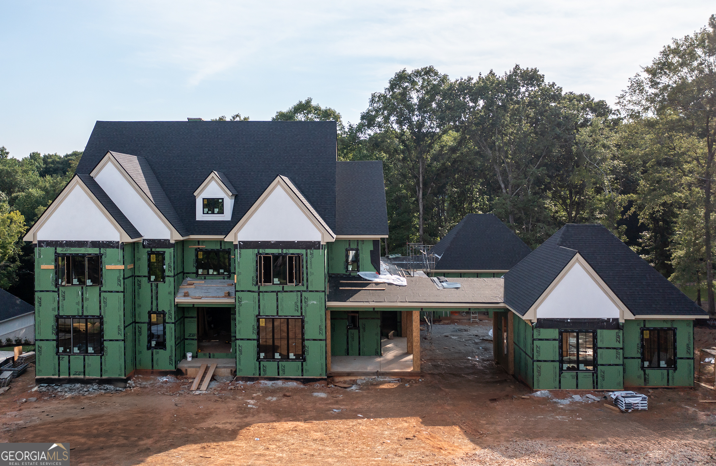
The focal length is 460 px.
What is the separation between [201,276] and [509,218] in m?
31.0

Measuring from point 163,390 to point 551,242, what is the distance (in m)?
18.2

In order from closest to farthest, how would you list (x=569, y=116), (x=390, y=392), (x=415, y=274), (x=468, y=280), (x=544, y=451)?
(x=544, y=451)
(x=390, y=392)
(x=468, y=280)
(x=415, y=274)
(x=569, y=116)

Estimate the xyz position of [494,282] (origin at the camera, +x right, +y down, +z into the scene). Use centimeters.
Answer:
(743, 268, 2514)

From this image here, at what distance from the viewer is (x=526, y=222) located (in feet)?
146

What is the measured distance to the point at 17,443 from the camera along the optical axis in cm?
1384

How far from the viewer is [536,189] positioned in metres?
45.4

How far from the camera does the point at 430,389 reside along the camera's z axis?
1895 cm

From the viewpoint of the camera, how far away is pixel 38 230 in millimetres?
19328

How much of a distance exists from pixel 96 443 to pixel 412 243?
3675 centimetres

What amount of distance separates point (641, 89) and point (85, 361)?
36728 mm

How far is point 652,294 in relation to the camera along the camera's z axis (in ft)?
61.1

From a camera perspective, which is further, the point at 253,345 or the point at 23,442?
the point at 253,345

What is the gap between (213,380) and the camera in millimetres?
20031

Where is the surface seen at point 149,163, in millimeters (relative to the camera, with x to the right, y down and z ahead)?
(-10851, -3599, 24000)

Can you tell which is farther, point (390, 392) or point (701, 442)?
point (390, 392)

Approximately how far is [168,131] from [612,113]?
51926 millimetres

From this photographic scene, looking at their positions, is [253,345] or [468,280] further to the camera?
[468,280]

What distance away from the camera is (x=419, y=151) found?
155 ft

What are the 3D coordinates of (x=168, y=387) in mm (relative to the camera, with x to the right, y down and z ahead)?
(-7977, 6474, 19406)

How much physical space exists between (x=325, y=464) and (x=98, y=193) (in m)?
15.1

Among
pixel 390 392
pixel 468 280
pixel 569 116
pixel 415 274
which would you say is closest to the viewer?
pixel 390 392

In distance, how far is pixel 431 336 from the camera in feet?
84.0
